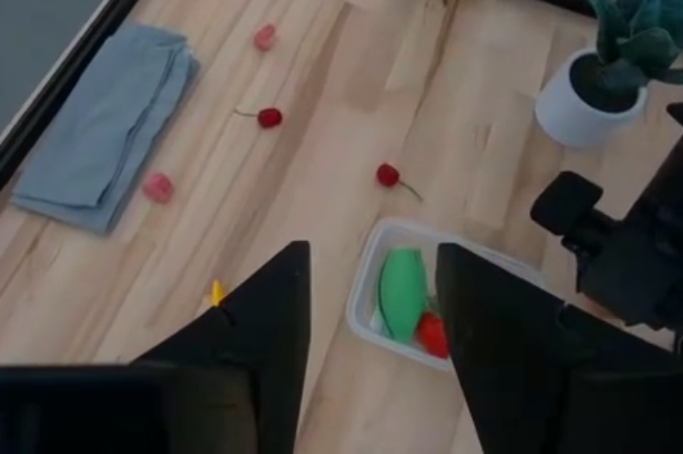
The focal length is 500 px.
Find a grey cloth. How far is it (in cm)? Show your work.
Pixel: (108, 123)
Opposite edges: (58, 218), (158, 30)
Size in the image = √((158 − 58)² + (218 − 30)²) = 213 px
Actual size ≈ 24.9 cm
Depth = focal length × actual size ÷ size in the image = 500 × 24.9 ÷ 213 = 58.5 cm
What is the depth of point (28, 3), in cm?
168.5
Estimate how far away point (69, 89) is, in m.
0.579
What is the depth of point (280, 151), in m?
0.574
